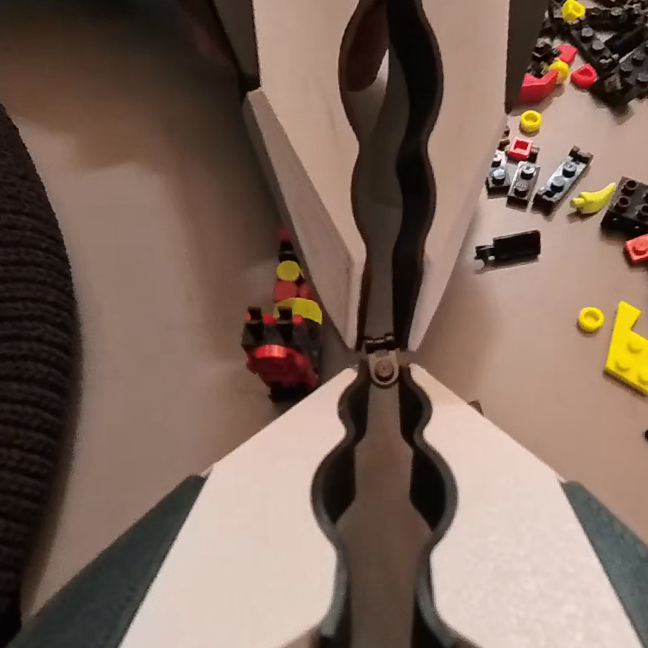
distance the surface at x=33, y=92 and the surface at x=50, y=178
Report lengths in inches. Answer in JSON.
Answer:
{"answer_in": 1.9}
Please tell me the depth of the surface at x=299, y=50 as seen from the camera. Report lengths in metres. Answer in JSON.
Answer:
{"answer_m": 0.141}
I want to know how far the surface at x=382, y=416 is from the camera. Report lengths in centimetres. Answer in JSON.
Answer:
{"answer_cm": 18.3}
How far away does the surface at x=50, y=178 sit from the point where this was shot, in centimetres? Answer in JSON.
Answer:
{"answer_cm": 24.8}
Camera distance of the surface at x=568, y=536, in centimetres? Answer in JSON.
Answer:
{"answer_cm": 7.6}
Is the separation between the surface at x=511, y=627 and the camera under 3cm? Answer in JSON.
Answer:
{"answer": false}
